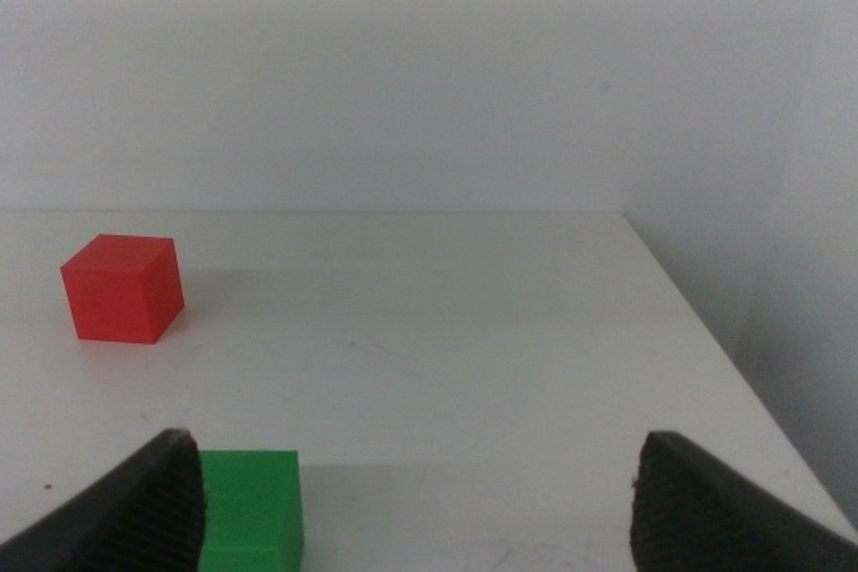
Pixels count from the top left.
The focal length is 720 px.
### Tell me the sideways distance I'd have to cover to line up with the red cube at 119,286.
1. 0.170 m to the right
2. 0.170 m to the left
2.

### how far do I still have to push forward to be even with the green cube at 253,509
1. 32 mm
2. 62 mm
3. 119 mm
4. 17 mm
3.

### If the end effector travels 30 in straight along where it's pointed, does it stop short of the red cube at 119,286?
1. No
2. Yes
1.

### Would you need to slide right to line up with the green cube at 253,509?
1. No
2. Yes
1.

